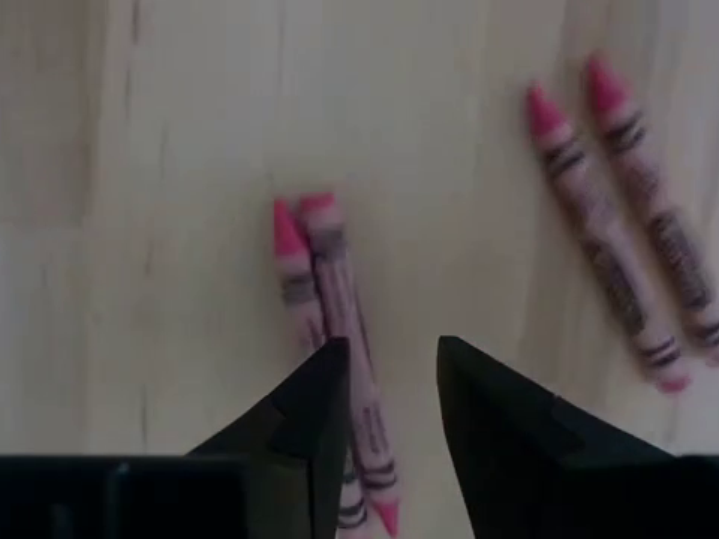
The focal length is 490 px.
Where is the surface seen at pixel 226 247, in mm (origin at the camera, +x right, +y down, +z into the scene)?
(-31, -5, 115)

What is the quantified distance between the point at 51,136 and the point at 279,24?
0.06 m

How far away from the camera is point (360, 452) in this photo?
12.2 centimetres

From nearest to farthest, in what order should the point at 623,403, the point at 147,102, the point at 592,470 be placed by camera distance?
the point at 592,470
the point at 147,102
the point at 623,403

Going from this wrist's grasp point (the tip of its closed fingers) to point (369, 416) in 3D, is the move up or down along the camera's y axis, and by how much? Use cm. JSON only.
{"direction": "down", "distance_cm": 1.8}

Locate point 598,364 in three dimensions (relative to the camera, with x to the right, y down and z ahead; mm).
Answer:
(66, 26, 134)

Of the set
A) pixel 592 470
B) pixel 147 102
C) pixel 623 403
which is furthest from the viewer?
pixel 623 403

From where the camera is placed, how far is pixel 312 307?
116 millimetres

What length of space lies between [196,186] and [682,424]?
0.488ft

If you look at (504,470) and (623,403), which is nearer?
(504,470)

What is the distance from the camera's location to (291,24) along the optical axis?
111 mm

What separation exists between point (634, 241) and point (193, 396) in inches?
4.76

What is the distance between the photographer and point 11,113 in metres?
0.10

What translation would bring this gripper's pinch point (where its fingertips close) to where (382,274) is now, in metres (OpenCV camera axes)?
(-0.003, -0.018, 0.012)

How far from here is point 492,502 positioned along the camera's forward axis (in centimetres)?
7.6

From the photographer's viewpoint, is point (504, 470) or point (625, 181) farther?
point (625, 181)

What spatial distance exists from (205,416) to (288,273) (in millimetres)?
42

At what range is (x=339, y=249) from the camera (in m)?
0.12

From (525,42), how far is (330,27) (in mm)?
48

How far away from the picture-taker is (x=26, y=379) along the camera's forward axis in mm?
111

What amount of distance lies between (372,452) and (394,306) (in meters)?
0.04

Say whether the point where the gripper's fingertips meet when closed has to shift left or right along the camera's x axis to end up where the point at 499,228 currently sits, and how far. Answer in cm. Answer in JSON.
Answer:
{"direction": "right", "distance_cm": 2.7}

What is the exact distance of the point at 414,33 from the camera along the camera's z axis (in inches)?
4.54

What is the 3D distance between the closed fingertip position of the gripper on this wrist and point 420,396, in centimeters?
2.4

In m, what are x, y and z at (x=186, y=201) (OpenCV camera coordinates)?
(-0.040, -0.016, 0.112)

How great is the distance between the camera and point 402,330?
0.407ft
